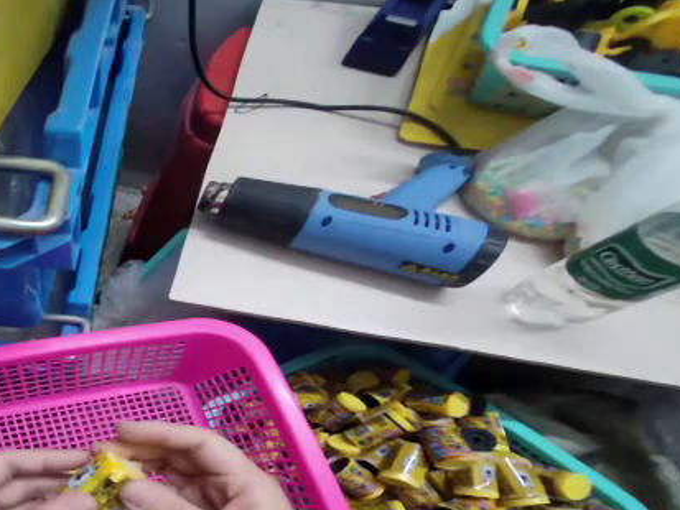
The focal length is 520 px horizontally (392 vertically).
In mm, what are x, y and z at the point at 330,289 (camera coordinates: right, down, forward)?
(-4, 40, 540)

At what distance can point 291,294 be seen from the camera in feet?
1.709

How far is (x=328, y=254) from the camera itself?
1.766ft

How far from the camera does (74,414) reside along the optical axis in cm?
36.3

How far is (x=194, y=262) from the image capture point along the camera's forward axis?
50.5 cm

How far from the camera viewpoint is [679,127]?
632 millimetres

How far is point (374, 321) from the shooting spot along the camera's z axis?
534 millimetres

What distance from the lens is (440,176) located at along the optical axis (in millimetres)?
624

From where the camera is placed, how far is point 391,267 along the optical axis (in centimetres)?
53.7

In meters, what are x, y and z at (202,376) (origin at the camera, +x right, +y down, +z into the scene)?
(-0.092, 0.121, 0.413)

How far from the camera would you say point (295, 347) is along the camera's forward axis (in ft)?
2.182
